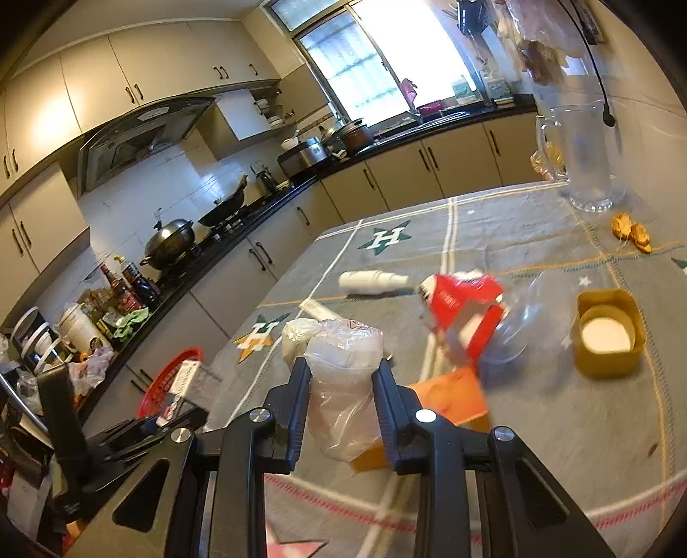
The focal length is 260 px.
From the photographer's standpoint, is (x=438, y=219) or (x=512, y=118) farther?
(x=512, y=118)

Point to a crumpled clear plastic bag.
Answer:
[344, 369]

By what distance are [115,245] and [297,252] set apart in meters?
1.056

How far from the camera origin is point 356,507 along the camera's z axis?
0.140 metres

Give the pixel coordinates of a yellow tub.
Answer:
(610, 335)

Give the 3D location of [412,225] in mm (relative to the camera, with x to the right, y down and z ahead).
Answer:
(132, -128, 448)

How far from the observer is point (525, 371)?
0.520 ft

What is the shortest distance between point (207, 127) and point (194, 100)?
475 millimetres

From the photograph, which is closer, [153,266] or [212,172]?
[153,266]

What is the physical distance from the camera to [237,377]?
330 mm

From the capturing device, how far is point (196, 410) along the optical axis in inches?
7.78

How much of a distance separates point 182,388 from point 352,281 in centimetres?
23.7

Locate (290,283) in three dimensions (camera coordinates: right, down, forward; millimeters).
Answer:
(-91, -24, 491)

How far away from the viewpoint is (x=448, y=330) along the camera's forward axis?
0.575 ft

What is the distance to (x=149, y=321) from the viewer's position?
0.765 m

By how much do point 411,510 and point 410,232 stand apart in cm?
40.0

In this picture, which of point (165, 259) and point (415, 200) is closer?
point (165, 259)

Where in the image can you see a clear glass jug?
(580,159)

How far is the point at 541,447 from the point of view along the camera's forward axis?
11.0 centimetres

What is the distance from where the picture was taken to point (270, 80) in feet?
4.960
